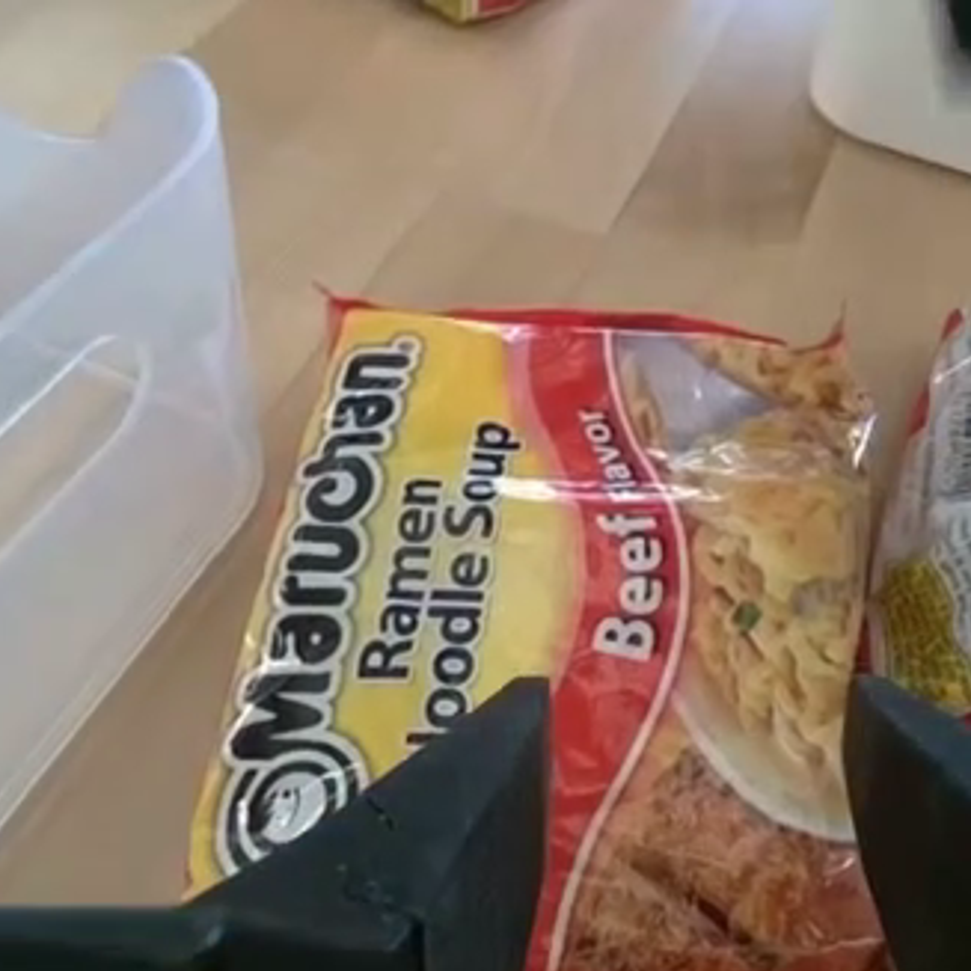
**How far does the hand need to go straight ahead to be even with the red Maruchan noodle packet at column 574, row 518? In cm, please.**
5.8 centimetres

